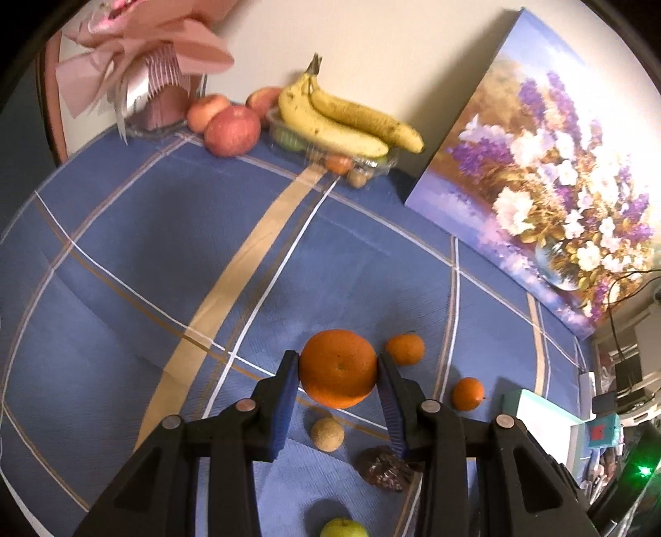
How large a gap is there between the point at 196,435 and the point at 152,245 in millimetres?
211

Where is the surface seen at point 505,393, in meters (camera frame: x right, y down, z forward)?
(0.218, 0.132, 0.251)

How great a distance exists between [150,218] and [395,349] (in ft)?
0.914

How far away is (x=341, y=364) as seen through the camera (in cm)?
10.7

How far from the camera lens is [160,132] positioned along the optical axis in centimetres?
25.9

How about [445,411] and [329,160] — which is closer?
[445,411]

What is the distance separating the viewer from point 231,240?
0.751 ft

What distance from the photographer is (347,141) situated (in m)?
0.280

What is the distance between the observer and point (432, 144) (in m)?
0.343

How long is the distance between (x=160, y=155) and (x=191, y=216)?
0.463 feet

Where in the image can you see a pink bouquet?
(143, 61)

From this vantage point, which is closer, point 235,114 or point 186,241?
point 186,241

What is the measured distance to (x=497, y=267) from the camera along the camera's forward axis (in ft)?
1.194

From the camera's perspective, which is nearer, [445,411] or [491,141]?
[445,411]

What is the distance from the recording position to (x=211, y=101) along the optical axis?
0.252 m

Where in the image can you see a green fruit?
(343,528)

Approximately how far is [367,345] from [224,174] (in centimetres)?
27.0

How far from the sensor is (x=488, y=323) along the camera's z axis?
0.292 metres

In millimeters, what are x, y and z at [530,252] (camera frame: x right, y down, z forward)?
(326, -63, 325)
